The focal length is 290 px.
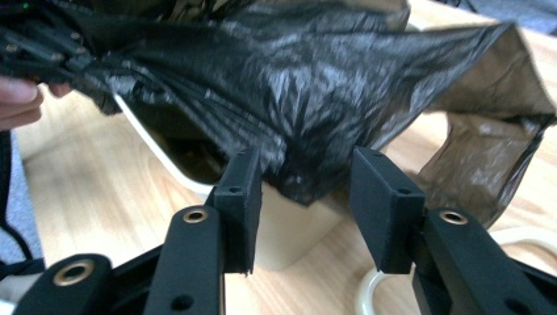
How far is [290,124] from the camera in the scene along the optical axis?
0.15 m

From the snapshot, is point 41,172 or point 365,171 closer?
point 365,171

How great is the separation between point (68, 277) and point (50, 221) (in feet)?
0.99

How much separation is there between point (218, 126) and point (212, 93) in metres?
0.02

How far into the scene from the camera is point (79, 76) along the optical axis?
0.19 m

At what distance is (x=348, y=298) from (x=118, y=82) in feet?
0.71

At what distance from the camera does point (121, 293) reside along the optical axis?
6.1cm

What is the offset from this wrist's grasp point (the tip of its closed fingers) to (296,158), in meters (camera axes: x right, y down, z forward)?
(0.000, -0.006, 0.031)

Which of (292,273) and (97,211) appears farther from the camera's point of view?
(97,211)

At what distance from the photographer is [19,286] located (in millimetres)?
288

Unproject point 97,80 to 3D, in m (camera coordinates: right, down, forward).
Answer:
(-0.117, -0.050, 0.184)

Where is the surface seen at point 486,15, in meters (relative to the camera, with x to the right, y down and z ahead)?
(1.062, -0.724, 1.442)

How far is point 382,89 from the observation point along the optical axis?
0.14 m

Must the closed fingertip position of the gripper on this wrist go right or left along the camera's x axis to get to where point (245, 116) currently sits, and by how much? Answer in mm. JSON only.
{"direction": "left", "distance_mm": 27}

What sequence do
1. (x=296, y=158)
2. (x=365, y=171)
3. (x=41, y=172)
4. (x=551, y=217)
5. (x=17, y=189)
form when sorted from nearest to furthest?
(x=365, y=171), (x=296, y=158), (x=551, y=217), (x=41, y=172), (x=17, y=189)

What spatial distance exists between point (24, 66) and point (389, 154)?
29.7 cm

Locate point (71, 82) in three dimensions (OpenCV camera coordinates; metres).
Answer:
(-0.145, -0.053, 0.199)

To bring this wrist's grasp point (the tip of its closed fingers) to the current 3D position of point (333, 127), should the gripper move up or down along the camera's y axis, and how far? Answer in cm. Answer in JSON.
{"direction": "up", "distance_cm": 2.1}

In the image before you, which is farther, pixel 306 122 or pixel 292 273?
pixel 292 273

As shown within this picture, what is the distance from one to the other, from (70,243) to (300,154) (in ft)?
0.84

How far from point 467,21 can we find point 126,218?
50.0 cm

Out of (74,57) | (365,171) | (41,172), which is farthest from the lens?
(41,172)

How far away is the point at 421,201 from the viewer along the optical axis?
7.2 centimetres

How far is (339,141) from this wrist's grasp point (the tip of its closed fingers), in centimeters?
3.3

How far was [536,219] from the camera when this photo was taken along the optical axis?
0.23m

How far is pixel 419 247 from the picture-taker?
0.233 feet

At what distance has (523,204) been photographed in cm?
23.4
